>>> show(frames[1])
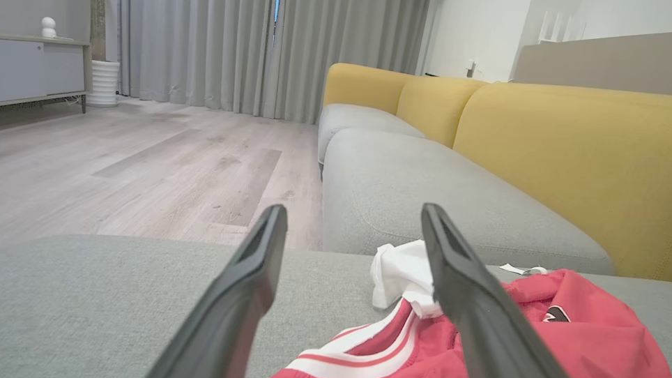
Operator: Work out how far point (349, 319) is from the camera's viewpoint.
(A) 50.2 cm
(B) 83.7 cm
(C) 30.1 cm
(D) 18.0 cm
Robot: (C) 30.1 cm
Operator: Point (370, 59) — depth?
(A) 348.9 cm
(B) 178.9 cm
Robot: (A) 348.9 cm
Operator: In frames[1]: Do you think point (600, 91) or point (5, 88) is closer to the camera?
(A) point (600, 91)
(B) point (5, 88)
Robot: (A) point (600, 91)
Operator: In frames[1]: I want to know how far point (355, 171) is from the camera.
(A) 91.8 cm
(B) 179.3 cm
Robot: (A) 91.8 cm
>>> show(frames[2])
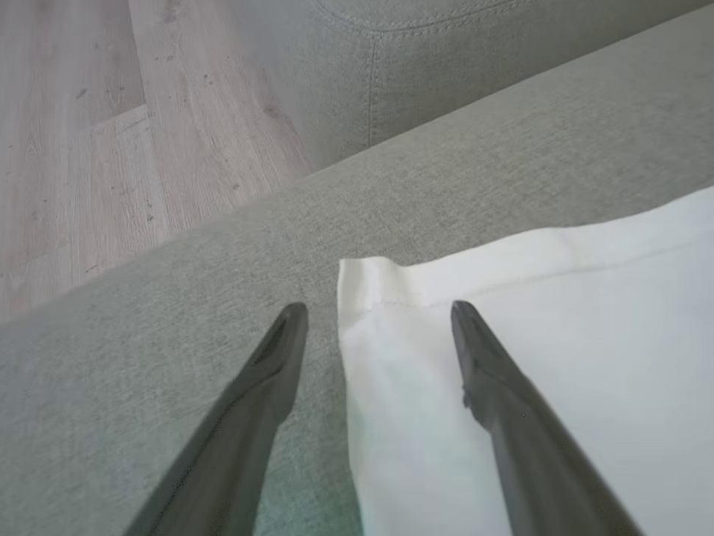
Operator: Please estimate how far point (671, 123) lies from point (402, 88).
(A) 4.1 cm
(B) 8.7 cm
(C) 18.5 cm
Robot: (C) 18.5 cm
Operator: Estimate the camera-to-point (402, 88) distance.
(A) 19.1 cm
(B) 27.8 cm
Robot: (B) 27.8 cm
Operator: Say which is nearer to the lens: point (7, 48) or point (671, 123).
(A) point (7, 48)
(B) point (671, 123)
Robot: (B) point (671, 123)
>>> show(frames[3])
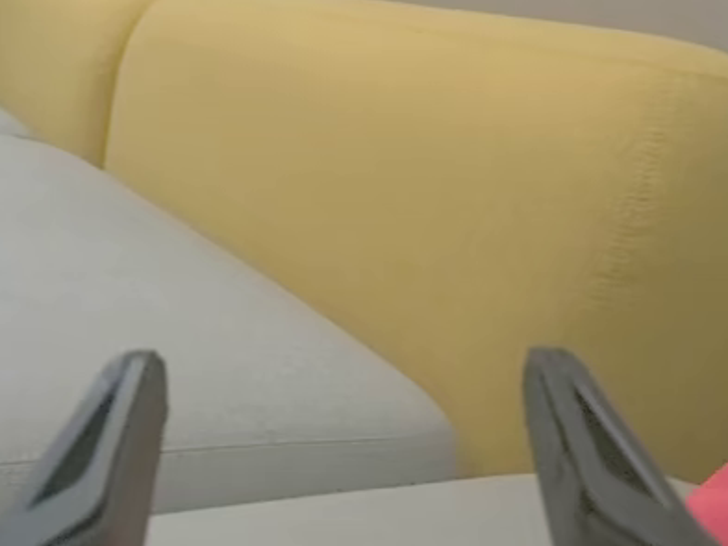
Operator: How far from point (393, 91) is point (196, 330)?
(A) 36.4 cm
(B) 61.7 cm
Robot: (A) 36.4 cm
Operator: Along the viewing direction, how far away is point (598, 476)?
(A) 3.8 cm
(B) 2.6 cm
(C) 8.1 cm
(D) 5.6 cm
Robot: (C) 8.1 cm
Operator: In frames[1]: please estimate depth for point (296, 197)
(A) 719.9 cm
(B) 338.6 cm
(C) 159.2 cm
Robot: (C) 159.2 cm
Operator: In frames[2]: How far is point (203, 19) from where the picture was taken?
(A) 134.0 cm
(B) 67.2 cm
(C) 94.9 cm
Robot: (C) 94.9 cm
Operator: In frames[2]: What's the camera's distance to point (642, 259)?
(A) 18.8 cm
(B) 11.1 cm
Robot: (B) 11.1 cm
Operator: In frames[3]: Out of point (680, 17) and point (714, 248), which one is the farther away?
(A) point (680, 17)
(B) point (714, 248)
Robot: (A) point (680, 17)
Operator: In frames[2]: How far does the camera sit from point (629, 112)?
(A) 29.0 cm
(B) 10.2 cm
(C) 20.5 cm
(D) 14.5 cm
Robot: (D) 14.5 cm
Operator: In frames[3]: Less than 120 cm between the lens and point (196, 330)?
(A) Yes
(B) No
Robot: (A) Yes
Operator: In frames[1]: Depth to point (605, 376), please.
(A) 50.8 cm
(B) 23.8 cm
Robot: (B) 23.8 cm
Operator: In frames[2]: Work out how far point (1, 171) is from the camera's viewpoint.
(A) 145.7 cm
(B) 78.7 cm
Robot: (B) 78.7 cm
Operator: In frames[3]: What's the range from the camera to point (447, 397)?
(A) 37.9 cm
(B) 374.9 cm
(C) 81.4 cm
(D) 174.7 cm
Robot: (C) 81.4 cm
